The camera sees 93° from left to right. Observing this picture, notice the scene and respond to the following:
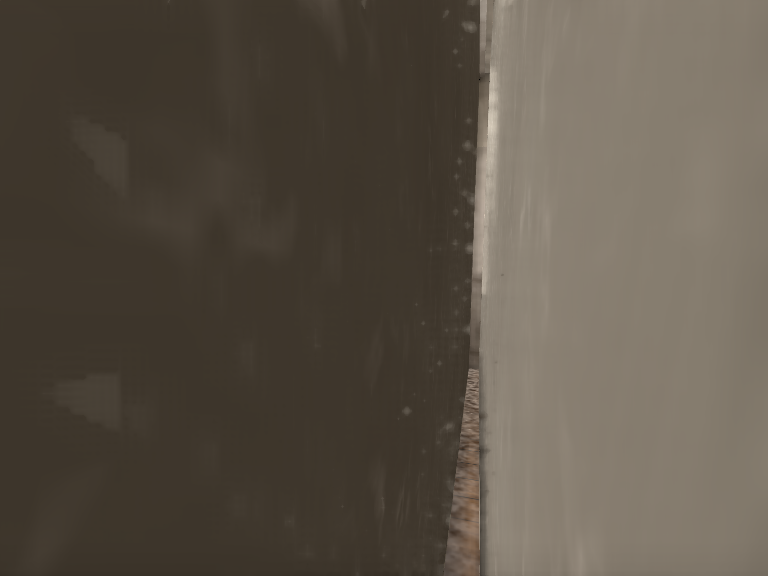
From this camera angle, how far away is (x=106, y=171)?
0.065 metres

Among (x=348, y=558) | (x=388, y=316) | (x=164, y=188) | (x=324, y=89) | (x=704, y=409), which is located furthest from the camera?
(x=388, y=316)

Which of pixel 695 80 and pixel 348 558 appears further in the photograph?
pixel 348 558

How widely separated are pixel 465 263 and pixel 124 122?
177.8 centimetres

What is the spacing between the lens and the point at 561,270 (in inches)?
6.11

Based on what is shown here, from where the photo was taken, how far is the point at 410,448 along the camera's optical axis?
0.397 meters

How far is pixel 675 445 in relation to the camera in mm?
63

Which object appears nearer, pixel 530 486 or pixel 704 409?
pixel 704 409

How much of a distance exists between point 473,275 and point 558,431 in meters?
3.620

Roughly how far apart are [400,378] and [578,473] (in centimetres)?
21.7

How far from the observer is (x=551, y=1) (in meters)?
0.205

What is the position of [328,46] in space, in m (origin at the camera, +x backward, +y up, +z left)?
(-0.154, 0.103, 0.024)

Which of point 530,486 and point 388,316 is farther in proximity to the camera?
point 388,316

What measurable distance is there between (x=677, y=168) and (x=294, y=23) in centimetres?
12.6

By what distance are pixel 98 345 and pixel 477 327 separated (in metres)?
3.742

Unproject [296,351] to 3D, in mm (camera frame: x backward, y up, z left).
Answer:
(-137, -24, 33)

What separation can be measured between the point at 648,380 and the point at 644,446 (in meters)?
0.014

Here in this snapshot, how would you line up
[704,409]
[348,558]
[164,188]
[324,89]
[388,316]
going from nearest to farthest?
[704,409]
[164,188]
[324,89]
[348,558]
[388,316]

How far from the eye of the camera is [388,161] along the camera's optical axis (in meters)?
0.260

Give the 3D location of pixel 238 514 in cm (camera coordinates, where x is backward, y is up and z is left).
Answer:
(-10.6, -6.7, 4.3)

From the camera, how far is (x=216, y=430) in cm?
9.6

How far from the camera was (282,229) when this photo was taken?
0.407ft

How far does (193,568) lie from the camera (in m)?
0.090
